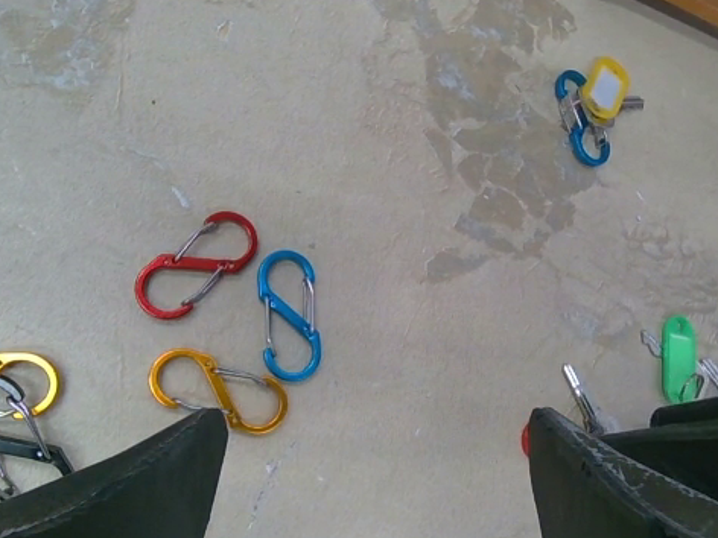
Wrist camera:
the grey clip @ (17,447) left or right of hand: left
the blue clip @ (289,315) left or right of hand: left
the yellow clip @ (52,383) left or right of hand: left
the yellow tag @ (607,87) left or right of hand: right
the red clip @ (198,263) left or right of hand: left
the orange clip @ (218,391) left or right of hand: left
